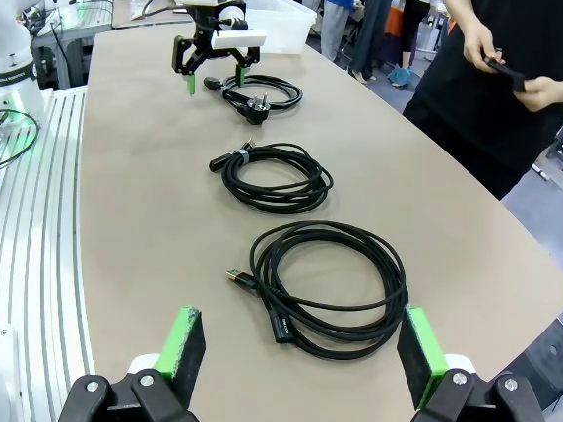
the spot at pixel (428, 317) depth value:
33.6 cm
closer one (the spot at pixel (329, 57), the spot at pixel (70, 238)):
the spot at pixel (70, 238)
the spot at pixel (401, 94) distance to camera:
323.4 cm
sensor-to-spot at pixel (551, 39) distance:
48.1 cm
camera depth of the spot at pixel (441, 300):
35.3 cm
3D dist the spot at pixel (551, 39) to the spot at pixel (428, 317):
59.1 cm
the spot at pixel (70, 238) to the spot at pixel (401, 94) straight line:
332.6 cm
